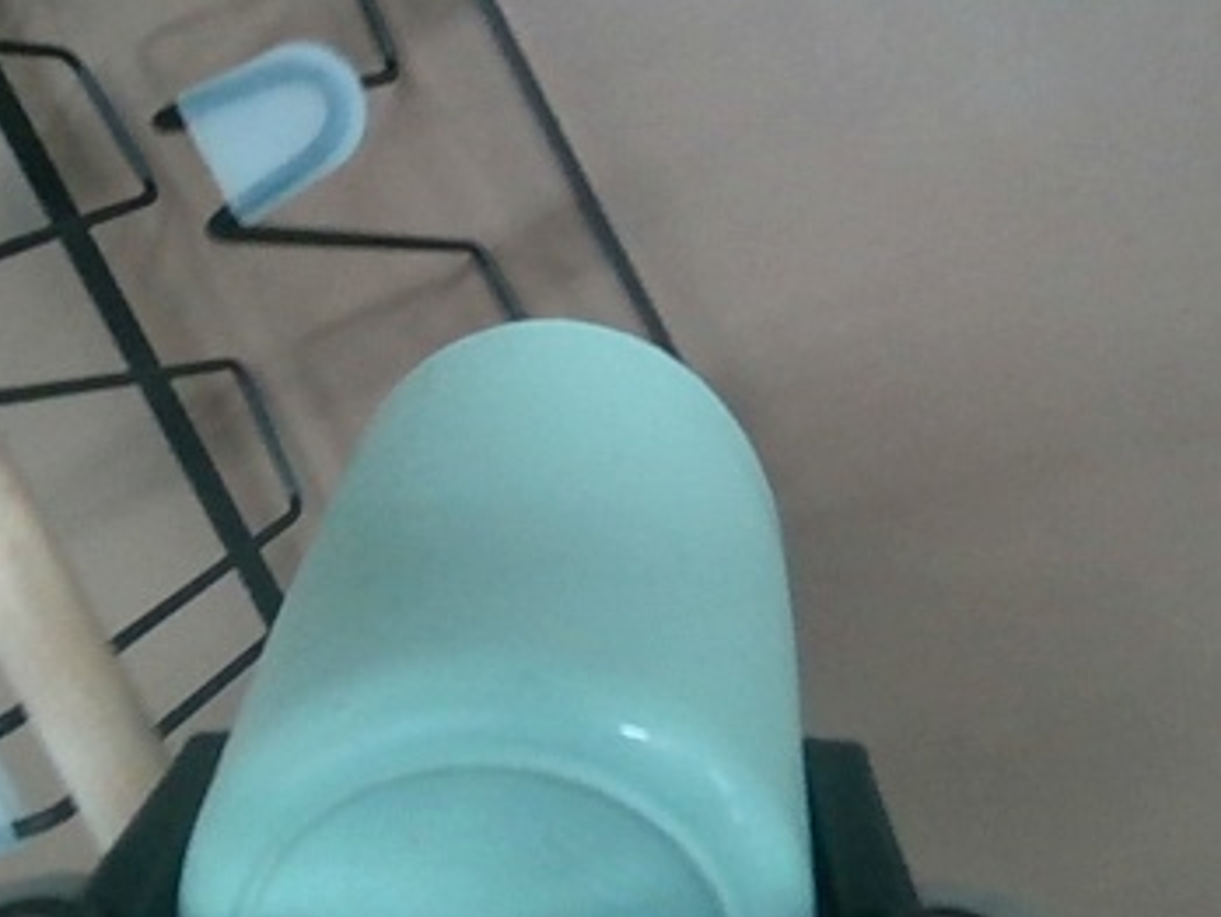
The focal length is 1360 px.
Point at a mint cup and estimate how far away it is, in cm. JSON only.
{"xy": [495, 890], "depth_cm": 11.4}
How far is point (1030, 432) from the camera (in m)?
0.329
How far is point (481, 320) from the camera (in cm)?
34.8
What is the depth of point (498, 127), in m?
0.341
